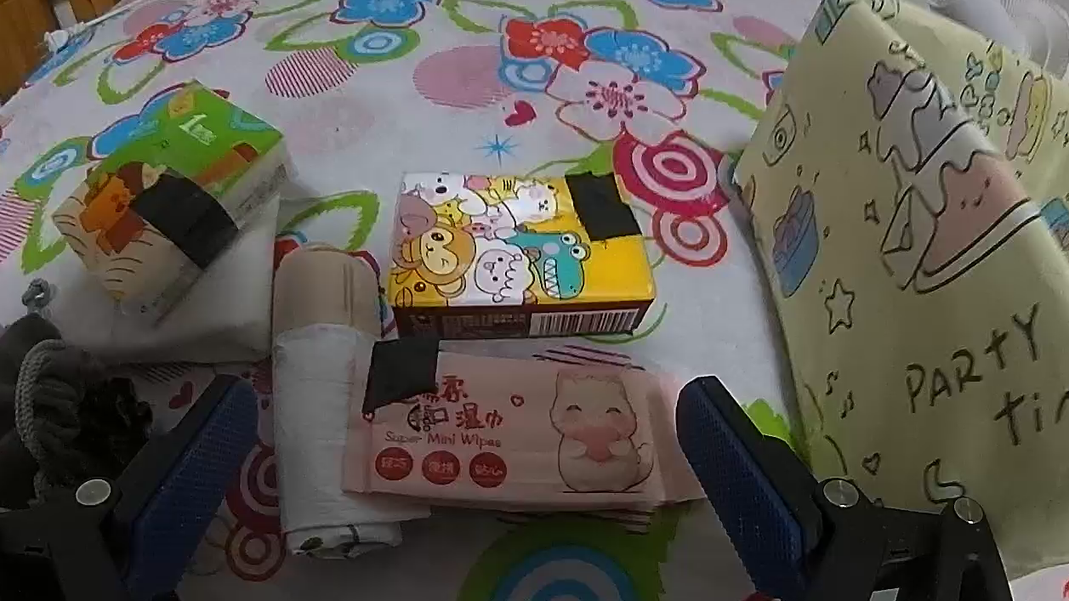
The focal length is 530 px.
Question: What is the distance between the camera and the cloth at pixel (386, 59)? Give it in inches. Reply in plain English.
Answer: I'd estimate 10.9 in.

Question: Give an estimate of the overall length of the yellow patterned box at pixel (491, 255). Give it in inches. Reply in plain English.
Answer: I make the yellow patterned box at pixel (491, 255) about 2.9 in.

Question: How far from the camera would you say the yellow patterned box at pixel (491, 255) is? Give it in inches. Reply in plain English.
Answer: It's 5.7 in away.

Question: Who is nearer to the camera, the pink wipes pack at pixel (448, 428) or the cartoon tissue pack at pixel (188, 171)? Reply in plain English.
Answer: The pink wipes pack is the nearer one.

